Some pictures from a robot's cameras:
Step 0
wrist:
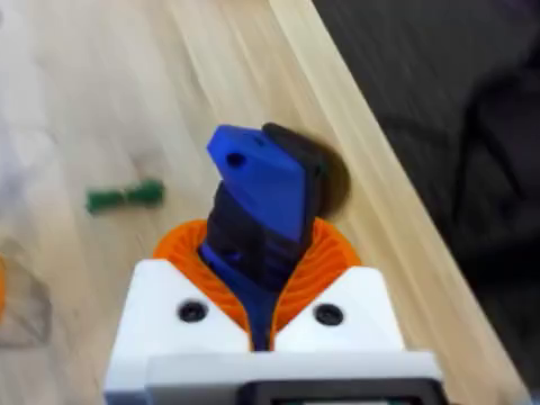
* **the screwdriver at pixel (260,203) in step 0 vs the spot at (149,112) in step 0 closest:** screwdriver at pixel (260,203) in step 0
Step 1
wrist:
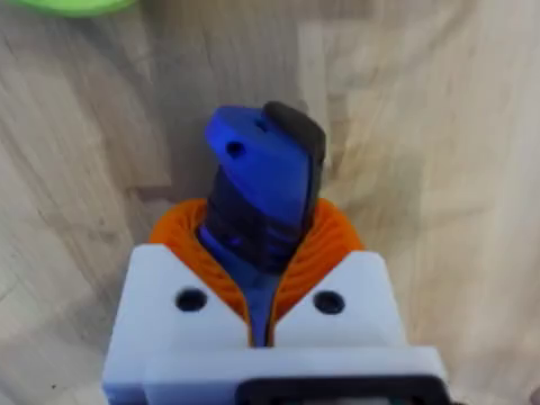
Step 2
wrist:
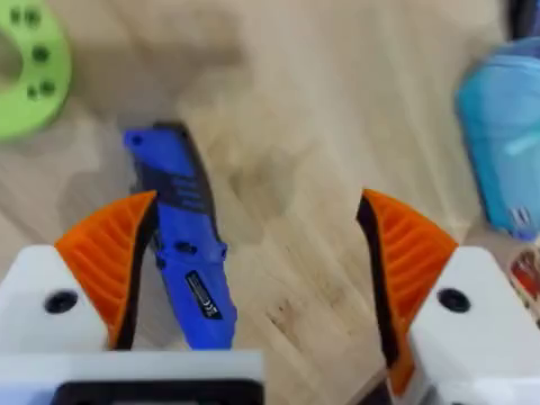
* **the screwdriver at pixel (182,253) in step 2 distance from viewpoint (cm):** 30.7
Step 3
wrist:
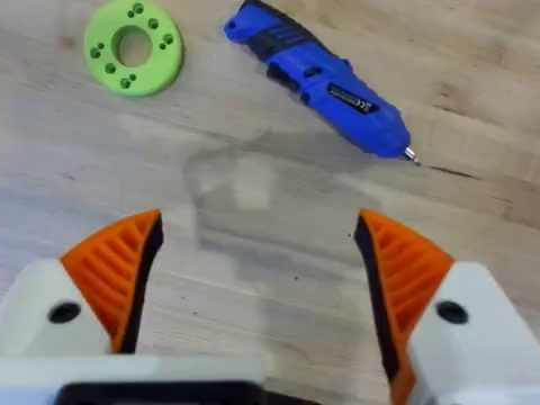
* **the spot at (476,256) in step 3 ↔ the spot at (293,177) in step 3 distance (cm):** 22.3
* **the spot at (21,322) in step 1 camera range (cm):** 23.1
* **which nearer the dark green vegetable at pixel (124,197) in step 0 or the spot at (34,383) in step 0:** spot at (34,383) in step 0
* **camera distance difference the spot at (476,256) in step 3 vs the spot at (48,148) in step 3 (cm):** 6.8
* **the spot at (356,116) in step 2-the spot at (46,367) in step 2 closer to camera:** spot at (46,367) in step 2
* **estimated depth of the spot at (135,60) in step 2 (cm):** 28.0
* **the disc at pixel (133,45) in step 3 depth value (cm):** 39.2
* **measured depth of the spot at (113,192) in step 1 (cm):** 19.5
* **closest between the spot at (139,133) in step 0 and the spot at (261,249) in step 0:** spot at (261,249) in step 0
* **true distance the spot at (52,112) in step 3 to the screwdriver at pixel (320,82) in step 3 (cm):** 26.4
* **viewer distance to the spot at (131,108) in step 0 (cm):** 58.8
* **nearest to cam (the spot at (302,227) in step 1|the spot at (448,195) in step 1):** spot at (302,227) in step 1
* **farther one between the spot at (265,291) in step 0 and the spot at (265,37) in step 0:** spot at (265,37) in step 0
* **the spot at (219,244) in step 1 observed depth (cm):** 16.2
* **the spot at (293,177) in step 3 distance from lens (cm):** 43.4
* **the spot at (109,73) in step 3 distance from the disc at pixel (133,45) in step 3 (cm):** 3.6
